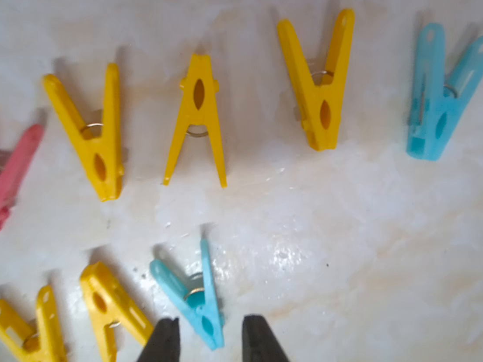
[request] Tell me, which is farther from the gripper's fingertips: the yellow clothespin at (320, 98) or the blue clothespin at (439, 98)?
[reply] The blue clothespin
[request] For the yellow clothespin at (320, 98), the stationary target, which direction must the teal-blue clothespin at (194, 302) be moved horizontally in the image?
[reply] Right
